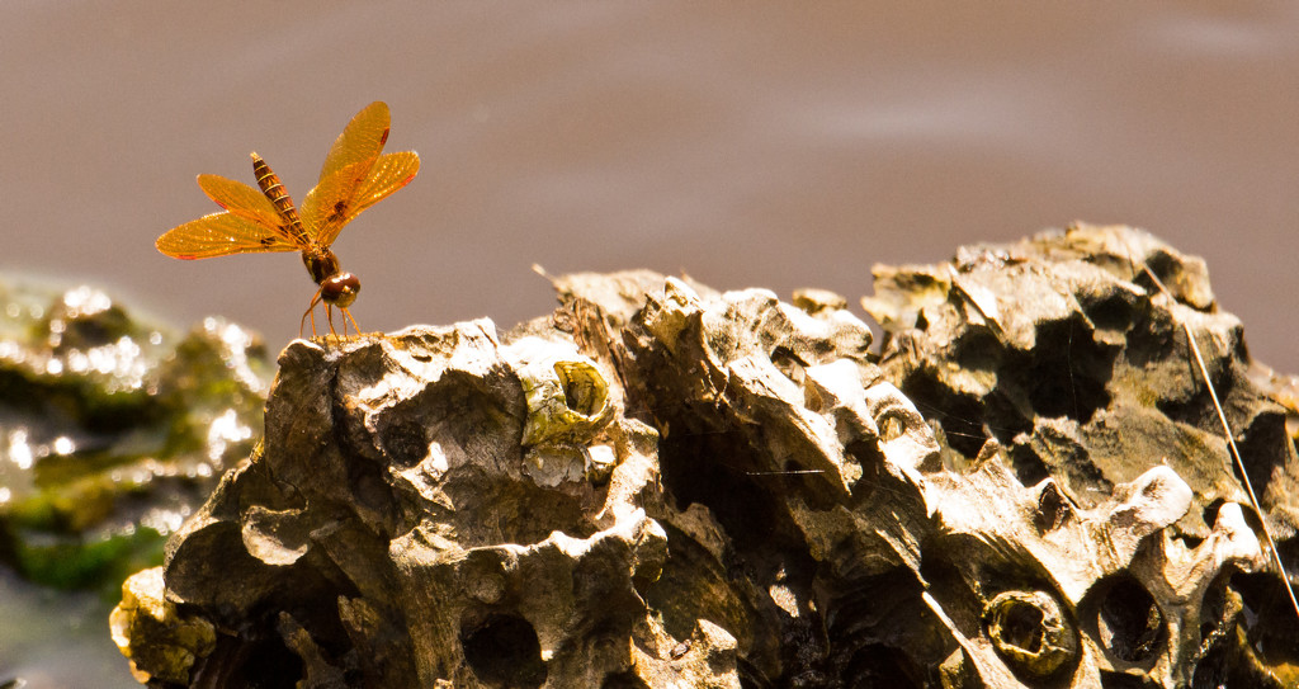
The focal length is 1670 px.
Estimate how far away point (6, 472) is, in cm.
29.1
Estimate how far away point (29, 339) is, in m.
0.31
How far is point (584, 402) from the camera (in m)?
0.21
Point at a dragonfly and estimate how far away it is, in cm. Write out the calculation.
Position in the image: (306, 223)
Edges: (173, 258), (417, 156)
Span in the image = √((417 - 173)² + (258 - 156)²) = 264 px
Physical span ≈ 3.6 cm
Distance from the camera = focal length × physical span / span in the image = 1670 × 3.6 / 264 = 22.8 cm
